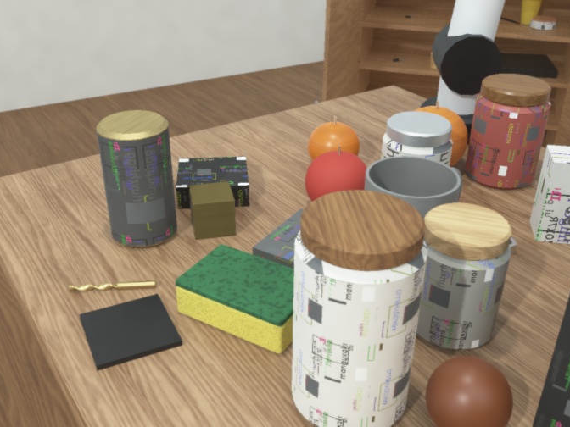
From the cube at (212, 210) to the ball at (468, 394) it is 0.32 m.
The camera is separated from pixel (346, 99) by 1.01 m.
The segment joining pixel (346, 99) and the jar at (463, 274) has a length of 0.58 m.
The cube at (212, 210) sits 0.64 m from the camera.
